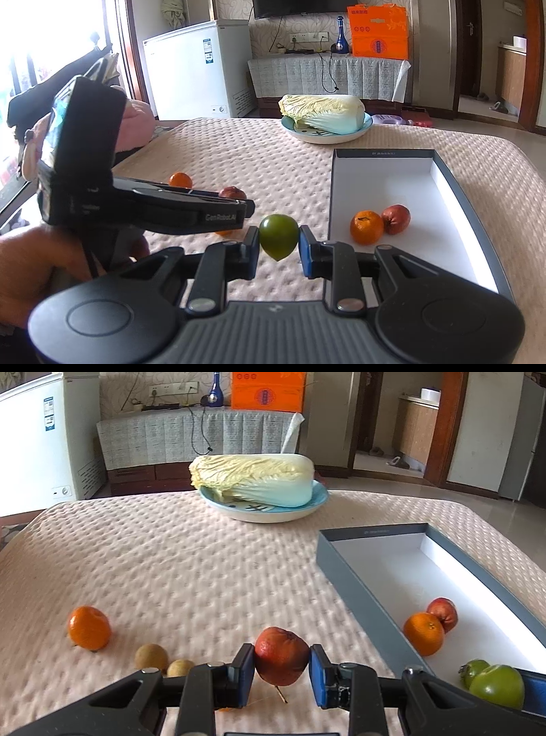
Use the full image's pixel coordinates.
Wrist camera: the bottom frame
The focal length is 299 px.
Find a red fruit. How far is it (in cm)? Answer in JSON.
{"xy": [282, 661], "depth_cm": 13.7}
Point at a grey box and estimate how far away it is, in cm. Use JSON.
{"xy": [347, 571], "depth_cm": 27.8}
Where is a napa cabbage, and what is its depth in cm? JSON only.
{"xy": [252, 479], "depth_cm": 42.1}
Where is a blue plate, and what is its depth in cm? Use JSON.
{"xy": [319, 501], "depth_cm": 43.4}
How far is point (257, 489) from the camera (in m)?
0.426
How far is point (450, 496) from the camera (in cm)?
228.2
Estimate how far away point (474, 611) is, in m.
0.296
